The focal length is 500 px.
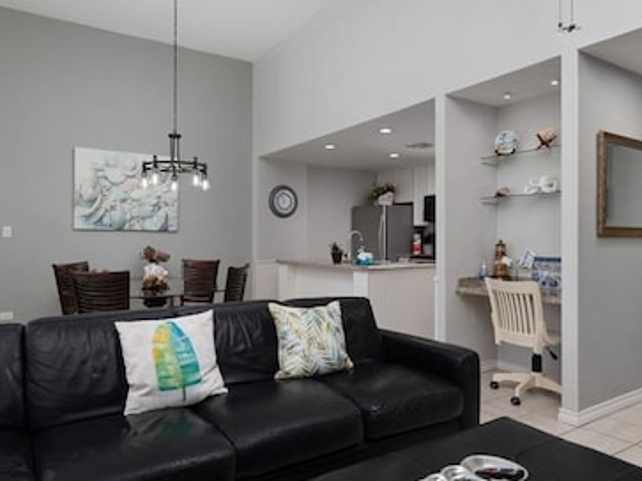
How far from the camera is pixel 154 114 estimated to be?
19.1ft

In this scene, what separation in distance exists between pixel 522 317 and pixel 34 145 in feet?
16.2

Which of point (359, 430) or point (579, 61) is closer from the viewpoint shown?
point (359, 430)

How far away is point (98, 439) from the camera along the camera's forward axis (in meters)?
1.77

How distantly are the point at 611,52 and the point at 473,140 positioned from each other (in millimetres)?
1204

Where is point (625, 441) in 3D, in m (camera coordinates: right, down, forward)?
(1.73, 1.14, 2.82)

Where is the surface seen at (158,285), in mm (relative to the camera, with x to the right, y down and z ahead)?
(-1446, 398, 4451)

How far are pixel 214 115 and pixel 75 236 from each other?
2.17 m

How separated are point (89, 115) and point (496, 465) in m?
5.43

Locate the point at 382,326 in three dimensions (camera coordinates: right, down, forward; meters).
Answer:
(0.55, 0.76, 4.42)

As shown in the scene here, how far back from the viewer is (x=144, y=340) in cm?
212

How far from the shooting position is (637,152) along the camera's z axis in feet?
11.4

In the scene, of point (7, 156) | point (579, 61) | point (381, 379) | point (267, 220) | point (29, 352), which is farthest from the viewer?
point (267, 220)

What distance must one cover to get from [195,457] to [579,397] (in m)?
2.47

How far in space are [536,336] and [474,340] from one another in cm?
75

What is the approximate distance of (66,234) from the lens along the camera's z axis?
533 centimetres

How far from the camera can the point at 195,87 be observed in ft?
19.9

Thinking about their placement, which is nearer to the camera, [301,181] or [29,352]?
[29,352]

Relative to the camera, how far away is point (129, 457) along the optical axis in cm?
163

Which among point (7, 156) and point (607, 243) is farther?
point (7, 156)

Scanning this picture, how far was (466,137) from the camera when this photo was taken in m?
4.00

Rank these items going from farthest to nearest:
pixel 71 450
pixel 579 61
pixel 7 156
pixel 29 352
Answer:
1. pixel 7 156
2. pixel 579 61
3. pixel 29 352
4. pixel 71 450

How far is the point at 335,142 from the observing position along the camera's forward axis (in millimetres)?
5500
